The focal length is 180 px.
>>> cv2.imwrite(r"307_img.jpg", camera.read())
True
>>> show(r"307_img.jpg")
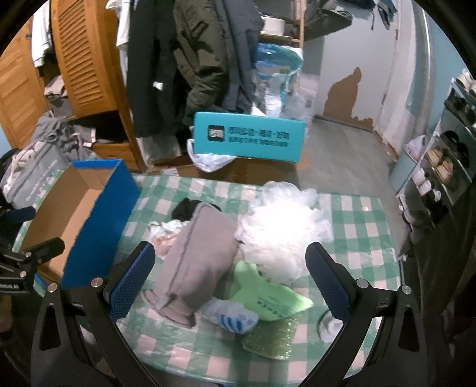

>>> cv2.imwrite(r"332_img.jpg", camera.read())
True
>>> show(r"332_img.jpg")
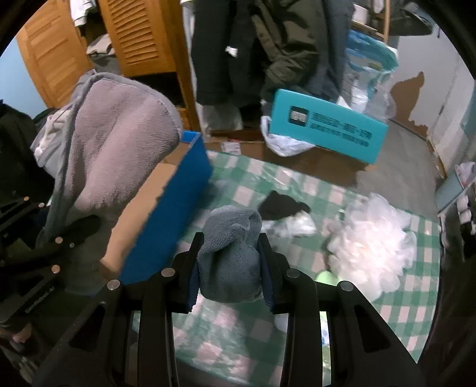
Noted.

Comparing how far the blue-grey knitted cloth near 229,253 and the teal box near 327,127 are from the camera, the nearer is the blue-grey knitted cloth.
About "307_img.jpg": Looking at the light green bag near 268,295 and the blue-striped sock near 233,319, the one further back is the light green bag.
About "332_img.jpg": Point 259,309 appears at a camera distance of 245 mm.
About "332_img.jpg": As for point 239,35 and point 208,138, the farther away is point 208,138.
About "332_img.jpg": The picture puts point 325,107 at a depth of 399 mm.
